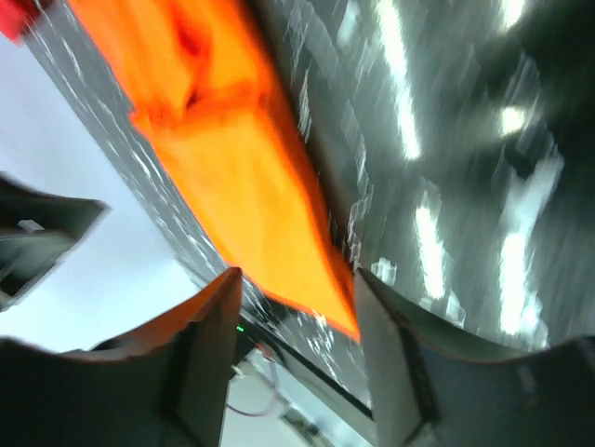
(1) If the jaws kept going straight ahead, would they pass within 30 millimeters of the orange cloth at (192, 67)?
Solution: no
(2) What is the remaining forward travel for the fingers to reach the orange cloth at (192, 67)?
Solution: 114 millimeters from the fingertips.
